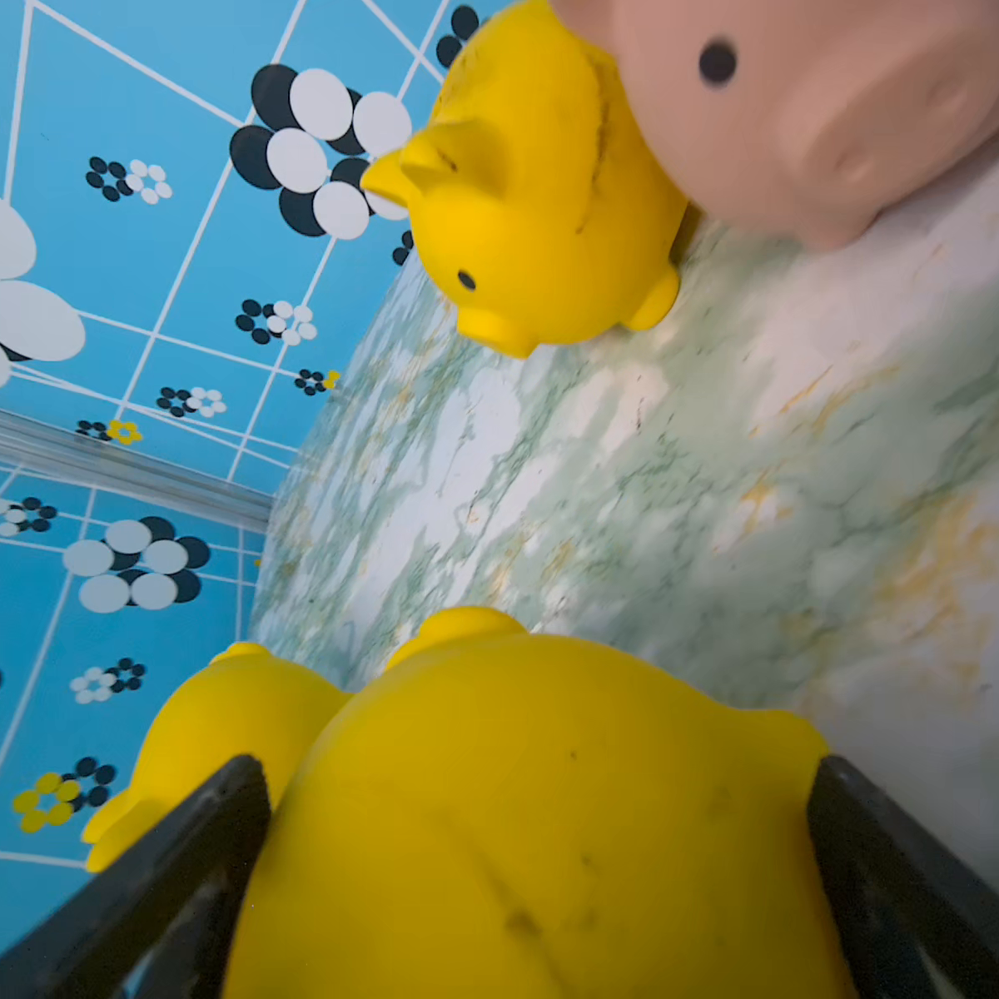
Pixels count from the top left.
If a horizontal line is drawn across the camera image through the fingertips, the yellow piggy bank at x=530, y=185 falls above it.
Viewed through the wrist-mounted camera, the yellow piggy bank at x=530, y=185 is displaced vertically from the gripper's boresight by 8.4 cm up.
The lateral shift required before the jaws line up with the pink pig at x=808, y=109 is 5.8 cm to the right.
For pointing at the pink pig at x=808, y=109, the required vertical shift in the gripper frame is up.
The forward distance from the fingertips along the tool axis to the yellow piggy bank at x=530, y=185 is 13.1 cm.
